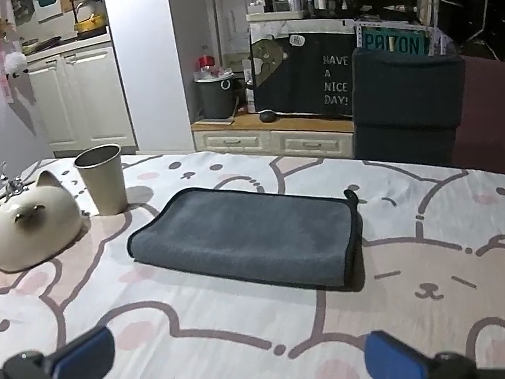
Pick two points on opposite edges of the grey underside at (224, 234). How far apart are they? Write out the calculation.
Real span ≈ 27.9 cm
Opposite edges: (147, 228), (347, 245)
Apparent span = √((347 - 147)² + (245 - 228)²) = 201 px
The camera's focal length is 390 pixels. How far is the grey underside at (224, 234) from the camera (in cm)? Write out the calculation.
Distance from the camera = focal length × real span / apparent span = 390 × 27.9 / 201 = 54.1 cm
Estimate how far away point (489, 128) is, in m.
1.594
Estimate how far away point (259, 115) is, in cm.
223.7
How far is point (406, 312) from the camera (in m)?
0.402
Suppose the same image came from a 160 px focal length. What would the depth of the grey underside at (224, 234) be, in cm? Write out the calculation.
Distance from the camera = focal length × real span / apparent span = 160 × 27.9 / 201 = 22.2 cm
